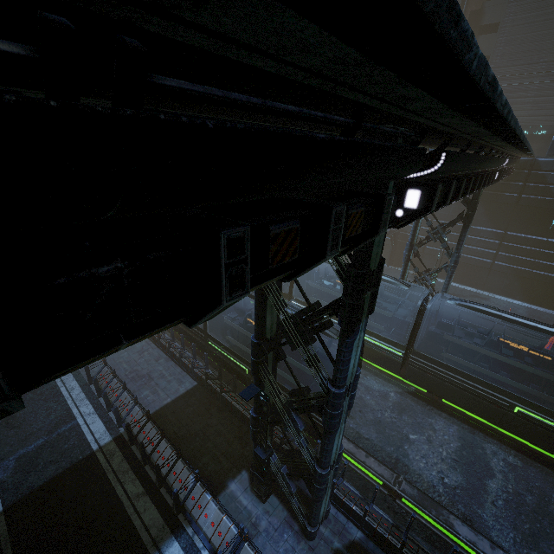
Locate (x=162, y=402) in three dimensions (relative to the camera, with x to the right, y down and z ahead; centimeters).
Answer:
(-571, 623, 1379)

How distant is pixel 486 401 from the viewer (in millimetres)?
13297

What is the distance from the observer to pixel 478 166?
7902mm

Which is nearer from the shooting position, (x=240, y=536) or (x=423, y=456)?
(x=240, y=536)

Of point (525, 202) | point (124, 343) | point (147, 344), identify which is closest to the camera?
point (124, 343)

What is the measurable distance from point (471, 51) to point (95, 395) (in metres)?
17.7

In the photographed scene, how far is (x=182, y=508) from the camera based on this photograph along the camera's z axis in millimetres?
9633

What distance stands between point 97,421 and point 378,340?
1490 centimetres

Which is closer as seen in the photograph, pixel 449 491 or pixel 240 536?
pixel 240 536

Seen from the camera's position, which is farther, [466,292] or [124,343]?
[466,292]

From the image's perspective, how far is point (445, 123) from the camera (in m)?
4.02

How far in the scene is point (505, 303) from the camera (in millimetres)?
24953

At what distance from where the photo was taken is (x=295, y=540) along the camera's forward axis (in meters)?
9.12

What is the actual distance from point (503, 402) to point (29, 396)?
74.8ft

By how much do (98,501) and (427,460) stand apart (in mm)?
13633

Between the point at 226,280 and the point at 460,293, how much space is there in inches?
1190

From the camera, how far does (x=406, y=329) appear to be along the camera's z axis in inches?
694

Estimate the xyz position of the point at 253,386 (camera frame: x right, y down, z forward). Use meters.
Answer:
(-0.66, 3.04, 7.70)

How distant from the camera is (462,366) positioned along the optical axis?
1444cm

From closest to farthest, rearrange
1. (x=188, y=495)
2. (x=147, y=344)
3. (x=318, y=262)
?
(x=318, y=262) < (x=188, y=495) < (x=147, y=344)

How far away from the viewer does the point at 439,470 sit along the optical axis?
12438mm

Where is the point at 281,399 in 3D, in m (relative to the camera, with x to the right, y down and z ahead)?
(0.14, 3.58, 8.10)

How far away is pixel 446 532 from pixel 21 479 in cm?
1591
